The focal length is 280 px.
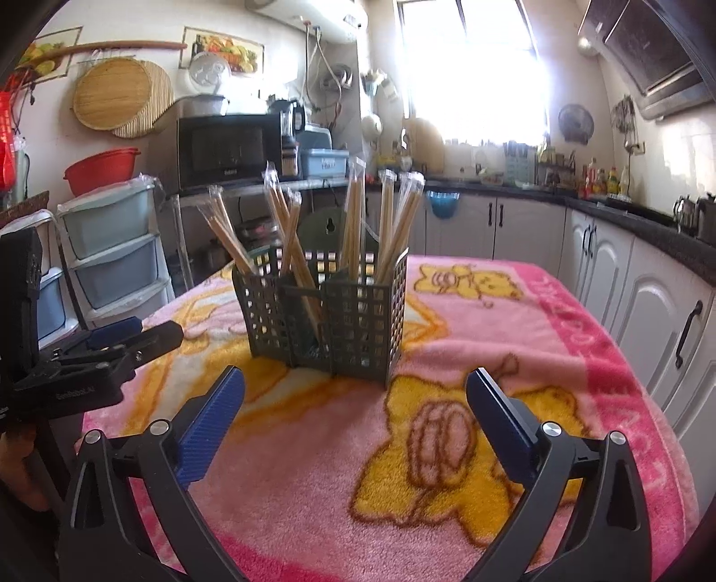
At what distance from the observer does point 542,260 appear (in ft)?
4.15

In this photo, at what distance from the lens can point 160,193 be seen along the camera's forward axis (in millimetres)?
687

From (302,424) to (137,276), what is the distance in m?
0.80

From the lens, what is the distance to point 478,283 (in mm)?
495

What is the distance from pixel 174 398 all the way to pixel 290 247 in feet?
0.70

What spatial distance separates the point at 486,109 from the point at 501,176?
0.64 meters

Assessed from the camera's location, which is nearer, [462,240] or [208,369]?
[208,369]

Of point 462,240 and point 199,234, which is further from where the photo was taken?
point 462,240

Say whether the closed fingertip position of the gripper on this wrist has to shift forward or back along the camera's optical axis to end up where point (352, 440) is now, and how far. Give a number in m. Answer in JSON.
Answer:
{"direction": "forward", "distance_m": 0.073}

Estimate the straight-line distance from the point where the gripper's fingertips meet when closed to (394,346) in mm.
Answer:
141

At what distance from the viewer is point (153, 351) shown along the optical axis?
0.412ft

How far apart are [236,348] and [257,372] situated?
0.07 meters

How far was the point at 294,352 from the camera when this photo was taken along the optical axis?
0.961 feet

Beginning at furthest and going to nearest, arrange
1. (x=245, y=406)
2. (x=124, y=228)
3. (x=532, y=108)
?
1. (x=532, y=108)
2. (x=124, y=228)
3. (x=245, y=406)

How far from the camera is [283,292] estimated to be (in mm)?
263

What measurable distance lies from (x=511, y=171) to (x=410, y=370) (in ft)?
6.29

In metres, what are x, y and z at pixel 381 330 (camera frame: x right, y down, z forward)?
(0.023, 0.032, 0.241)

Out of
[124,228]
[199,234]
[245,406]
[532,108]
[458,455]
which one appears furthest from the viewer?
[532,108]

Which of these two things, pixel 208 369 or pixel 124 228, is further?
pixel 124 228

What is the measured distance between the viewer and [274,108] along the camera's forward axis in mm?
1052

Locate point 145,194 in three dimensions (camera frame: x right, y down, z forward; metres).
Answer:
(-0.643, -0.308, 0.618)

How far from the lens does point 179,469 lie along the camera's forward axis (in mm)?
55

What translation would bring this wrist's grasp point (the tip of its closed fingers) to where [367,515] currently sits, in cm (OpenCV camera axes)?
(0.7, 11.0, 0.9)

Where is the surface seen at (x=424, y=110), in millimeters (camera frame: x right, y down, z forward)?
(558, -1488, 1811)

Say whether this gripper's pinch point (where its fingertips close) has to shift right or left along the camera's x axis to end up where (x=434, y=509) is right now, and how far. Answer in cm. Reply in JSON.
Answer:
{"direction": "right", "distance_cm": 5.2}

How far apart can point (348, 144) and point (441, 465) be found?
81.05 inches

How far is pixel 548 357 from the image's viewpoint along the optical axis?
0.25m
